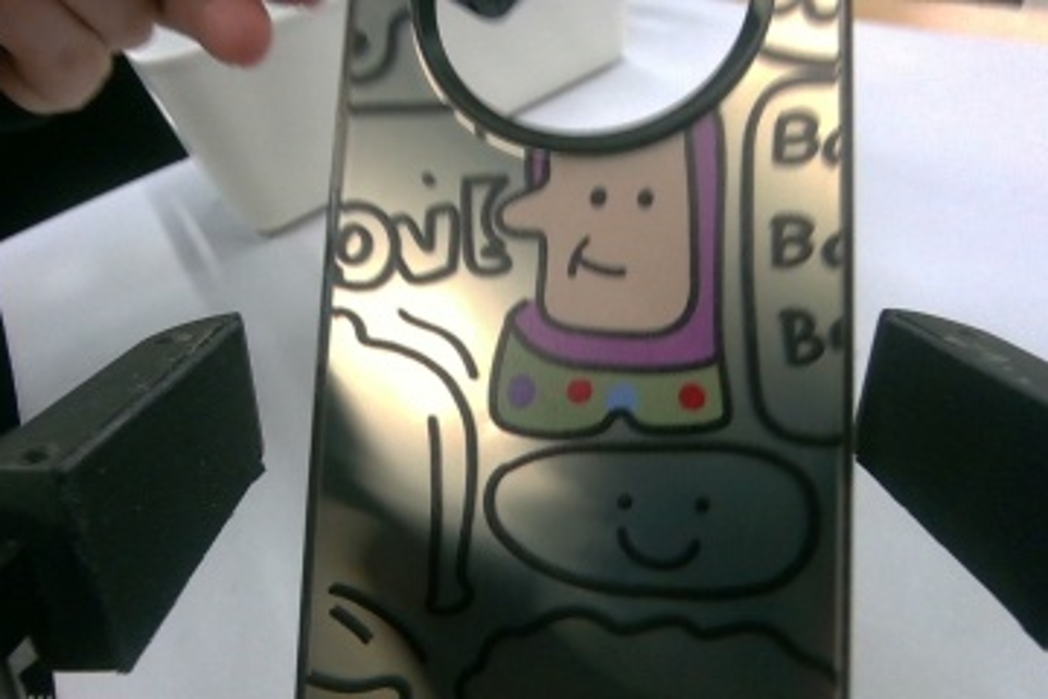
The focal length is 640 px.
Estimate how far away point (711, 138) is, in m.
0.090
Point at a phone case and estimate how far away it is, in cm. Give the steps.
Location: (577, 516)
Edges: (321, 349), (848, 349)
Apparent size = 848 − 321 = 527 px
Actual size ≈ 7.3 cm
Distance = focal length × actual size ÷ apparent size = 640 × 7.3 ÷ 527 = 8.9 cm
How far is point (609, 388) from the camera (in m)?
0.087
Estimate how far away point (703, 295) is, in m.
0.087
